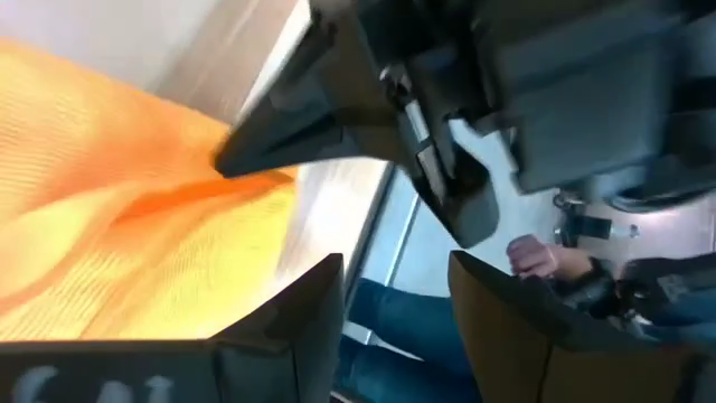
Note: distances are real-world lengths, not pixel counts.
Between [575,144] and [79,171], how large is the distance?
0.561ft

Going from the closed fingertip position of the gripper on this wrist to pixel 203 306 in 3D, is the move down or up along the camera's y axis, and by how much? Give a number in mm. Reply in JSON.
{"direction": "down", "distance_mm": 32}

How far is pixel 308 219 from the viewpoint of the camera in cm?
24.0

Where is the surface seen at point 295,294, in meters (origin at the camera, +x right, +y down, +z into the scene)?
(-0.014, 0.019, 0.075)

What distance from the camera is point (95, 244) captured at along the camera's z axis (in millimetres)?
144

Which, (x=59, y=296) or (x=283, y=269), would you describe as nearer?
(x=59, y=296)

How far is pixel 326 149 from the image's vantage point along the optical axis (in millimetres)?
149

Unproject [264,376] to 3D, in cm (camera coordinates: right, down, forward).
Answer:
(-1.2, 2.1, 4.4)

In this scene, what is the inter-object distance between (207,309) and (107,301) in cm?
4.7

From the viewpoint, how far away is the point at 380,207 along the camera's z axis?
1.006 ft

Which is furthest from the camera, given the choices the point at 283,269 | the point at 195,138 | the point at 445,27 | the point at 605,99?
the point at 283,269

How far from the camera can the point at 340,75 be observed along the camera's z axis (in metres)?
0.129

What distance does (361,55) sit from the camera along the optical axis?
0.396 ft

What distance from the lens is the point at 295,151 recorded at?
0.483ft

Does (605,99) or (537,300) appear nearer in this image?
(537,300)

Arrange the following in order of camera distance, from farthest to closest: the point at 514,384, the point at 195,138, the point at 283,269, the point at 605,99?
the point at 283,269
the point at 195,138
the point at 605,99
the point at 514,384

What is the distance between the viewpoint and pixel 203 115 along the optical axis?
0.557ft

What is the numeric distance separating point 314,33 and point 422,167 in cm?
6.7

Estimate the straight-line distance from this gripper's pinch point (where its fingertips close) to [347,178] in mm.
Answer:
163

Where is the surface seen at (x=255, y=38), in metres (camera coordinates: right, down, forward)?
(-0.056, -0.088, 0.190)

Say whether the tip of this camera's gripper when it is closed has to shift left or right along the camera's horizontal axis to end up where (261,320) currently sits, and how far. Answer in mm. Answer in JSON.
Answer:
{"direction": "left", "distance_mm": 28}

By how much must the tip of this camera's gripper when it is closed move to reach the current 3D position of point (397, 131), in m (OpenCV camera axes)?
(0.004, -0.047, 0.030)

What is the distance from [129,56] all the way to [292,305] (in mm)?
135

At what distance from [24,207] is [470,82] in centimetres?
16.4

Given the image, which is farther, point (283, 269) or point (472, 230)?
point (283, 269)

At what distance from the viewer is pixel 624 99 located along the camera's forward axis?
0.093 meters

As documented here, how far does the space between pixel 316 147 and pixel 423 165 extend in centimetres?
4.5
